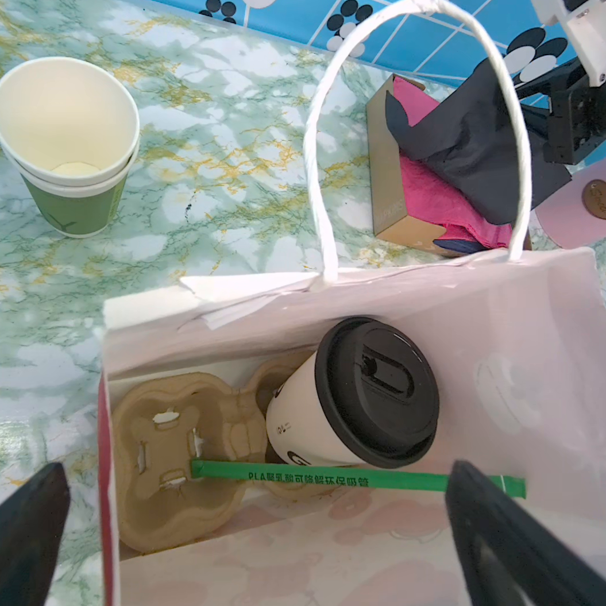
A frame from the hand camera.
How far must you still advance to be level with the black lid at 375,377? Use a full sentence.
To be level with the black lid at 375,377, the gripper must still advance 11.8 centimetres.
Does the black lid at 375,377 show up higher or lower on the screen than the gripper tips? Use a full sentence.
The black lid at 375,377 is higher in the photo.
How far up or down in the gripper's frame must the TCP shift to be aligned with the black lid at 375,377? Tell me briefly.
Go 7.5 centimetres down.
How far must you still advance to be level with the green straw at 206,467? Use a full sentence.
To be level with the green straw at 206,467, the gripper must still advance 14.5 centimetres.
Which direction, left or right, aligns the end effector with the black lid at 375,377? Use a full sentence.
In the photo, the black lid at 375,377 is found to the right of the gripper.
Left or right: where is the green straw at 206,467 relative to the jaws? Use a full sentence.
To reach the green straw at 206,467, the hand has to go left.
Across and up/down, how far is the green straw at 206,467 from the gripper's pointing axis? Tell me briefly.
Go 3.4 centimetres to the left and 18.8 centimetres down.
